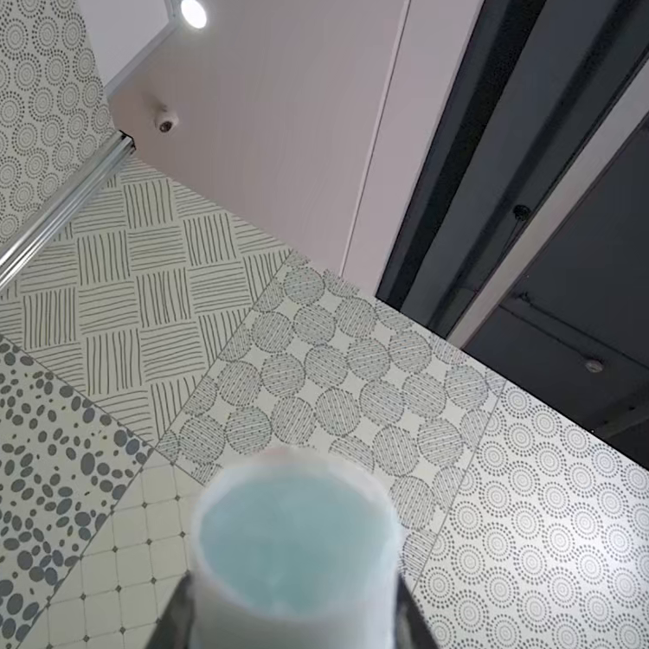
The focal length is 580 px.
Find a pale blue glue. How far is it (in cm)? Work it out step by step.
Pixel: (292, 536)
Endpoints: (239, 485), (350, 595)
Size in pixels = sqrt((350 - 239)^2 + (595 - 485)^2) = 156 px
True size: about 1.7 cm
Distance = focal length * true size / size in pixels = 580 * 1.7 / 156 = 6.3 cm
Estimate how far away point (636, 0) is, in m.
2.11
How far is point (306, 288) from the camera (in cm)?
89.4
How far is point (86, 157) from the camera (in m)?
0.96
